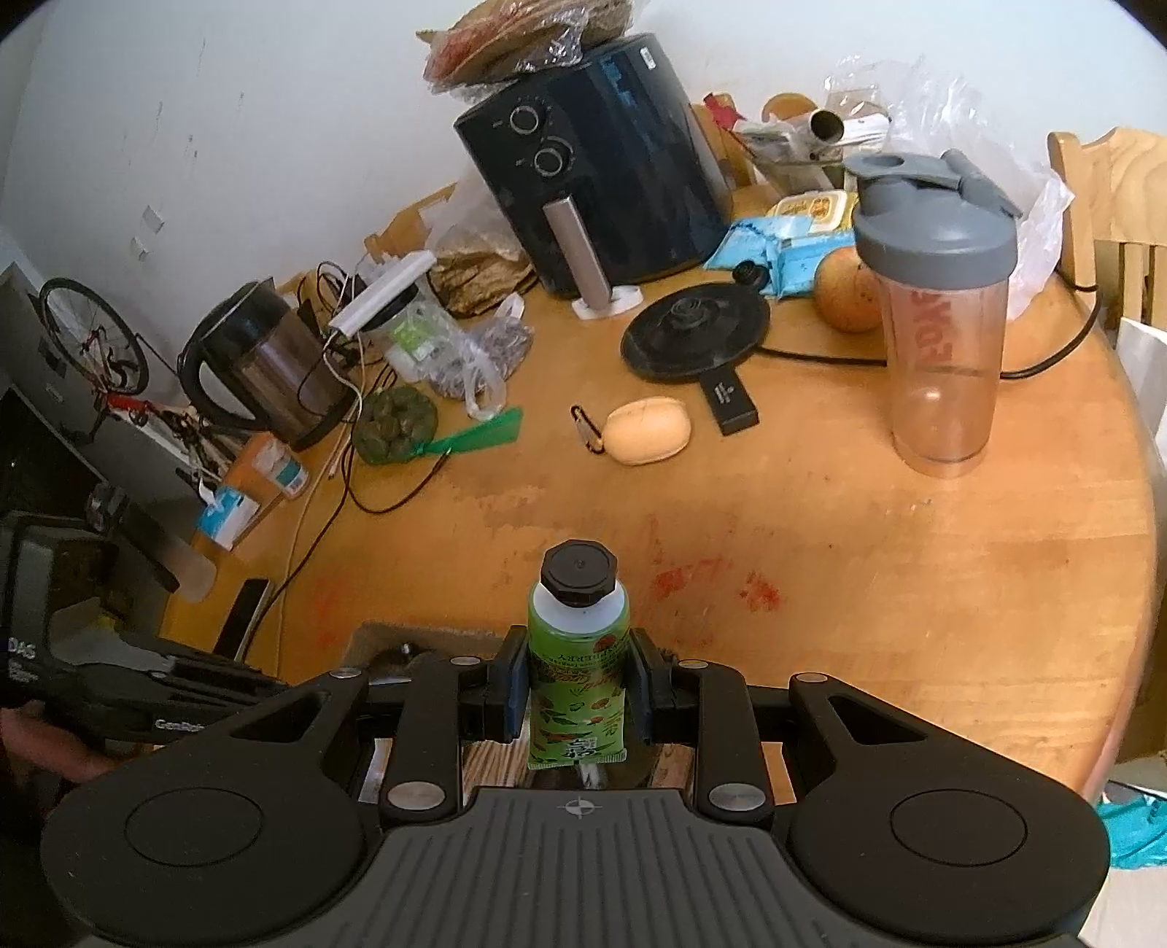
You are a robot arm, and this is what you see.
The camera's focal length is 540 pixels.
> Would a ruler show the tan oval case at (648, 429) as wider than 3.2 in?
no
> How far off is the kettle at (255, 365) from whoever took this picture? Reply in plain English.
From the lens, the kettle at (255, 365) is about 25.8 in away.
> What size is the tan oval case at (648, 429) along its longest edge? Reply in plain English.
At its longest, the tan oval case at (648, 429) measures roughly 2.8 in.
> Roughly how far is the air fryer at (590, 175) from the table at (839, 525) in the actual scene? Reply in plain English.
The estimated distance from the table at (839, 525) to the air fryer at (590, 175) is 17.9 in.
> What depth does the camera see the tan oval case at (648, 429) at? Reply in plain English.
From the viewpoint of this photo, the tan oval case at (648, 429) is 16.0 in away.
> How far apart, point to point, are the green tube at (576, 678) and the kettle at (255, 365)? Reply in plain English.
Taking depth into account, the green tube at (576, 678) and the kettle at (255, 365) are 30.0 in apart.
